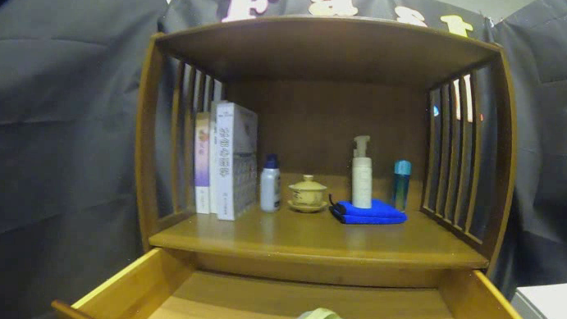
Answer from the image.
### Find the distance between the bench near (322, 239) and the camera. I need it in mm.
~395 mm.

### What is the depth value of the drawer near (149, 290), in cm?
~32.4 cm.

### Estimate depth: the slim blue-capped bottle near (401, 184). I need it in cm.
~55.6 cm.

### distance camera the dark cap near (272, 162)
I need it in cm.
~57.0 cm.

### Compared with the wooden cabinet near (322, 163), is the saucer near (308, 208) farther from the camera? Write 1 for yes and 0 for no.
0

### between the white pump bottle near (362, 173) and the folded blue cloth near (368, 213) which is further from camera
The white pump bottle.

